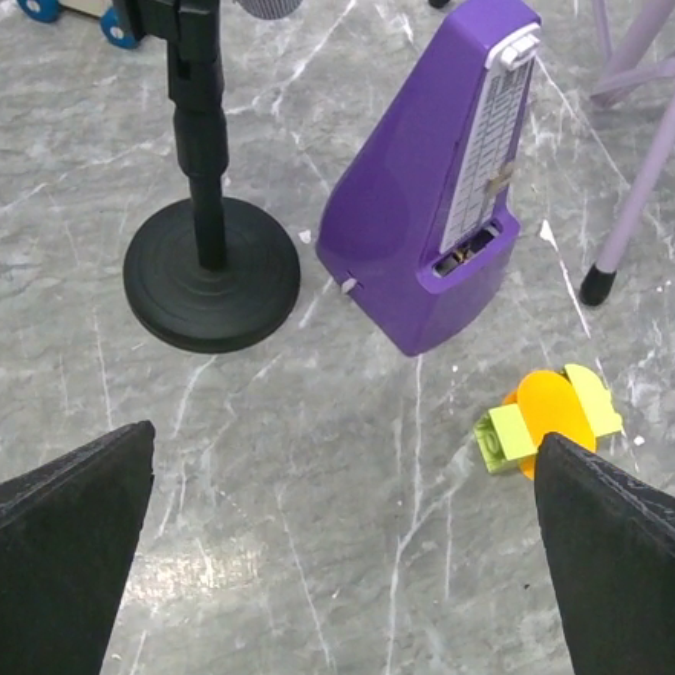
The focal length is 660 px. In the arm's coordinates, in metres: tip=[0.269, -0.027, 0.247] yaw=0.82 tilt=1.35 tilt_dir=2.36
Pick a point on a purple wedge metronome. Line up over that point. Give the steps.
Purple wedge metronome: pixel (417, 221)
Going straight down, the gripper lands at: (293, 584)
Error right in the picture ~ 0.051 m
Error up in the picture ~ 0.173 m
Picture right, in the arm's axes = (cos(yaw), sin(yaw)) = (cos(0.82), sin(0.82)) = (0.682, 0.731)
Picture up, in the arm's axes = (-sin(yaw), cos(yaw)) = (-0.731, 0.682)
Move = error right * picture right + error up * picture up = 0.051 * (0.682, 0.731) + 0.173 * (-0.731, 0.682) = (-0.092, 0.155) m
Goal = tip + move = (0.269, -0.027) + (-0.092, 0.155) = (0.177, 0.128) m
Distance to move = sqrt((-0.092)**2 + 0.155**2) = 0.180 m
Already lined up (within 0.02 m)? 0.180 >= 0.02, so no
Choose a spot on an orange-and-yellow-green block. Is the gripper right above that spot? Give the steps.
Orange-and-yellow-green block: pixel (562, 403)
Going straight down, the gripper lands at: (293, 584)
Error right in the picture ~ 0.151 m
Error up in the picture ~ 0.103 m
Picture right, in the arm's axes = (cos(yaw), sin(yaw)) = (cos(0.82), sin(0.82)) = (0.682, 0.731)
Picture up, in the arm's axes = (-sin(yaw), cos(yaw)) = (-0.731, 0.682)
Move = error right * picture right + error up * picture up = 0.151 * (0.682, 0.731) + 0.103 * (-0.731, 0.682) = (0.028, 0.181) m
Goal = tip + move = (0.269, -0.027) + (0.028, 0.181) = (0.297, 0.154) m
Distance to move = sqrt(0.028**2 + 0.181**2) = 0.183 m
Lined up (within 0.02 m)? 0.183 >= 0.02, so no
